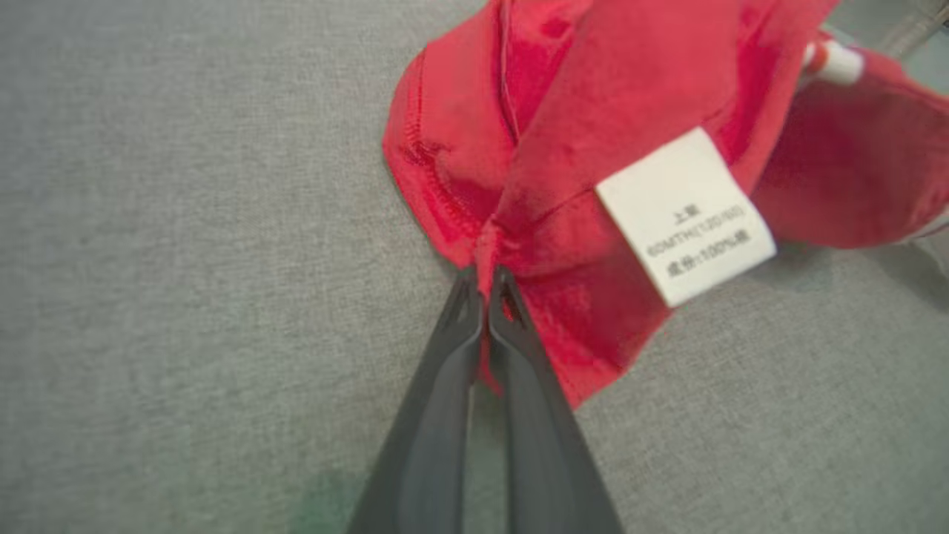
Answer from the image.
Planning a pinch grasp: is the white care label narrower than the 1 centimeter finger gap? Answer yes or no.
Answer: no
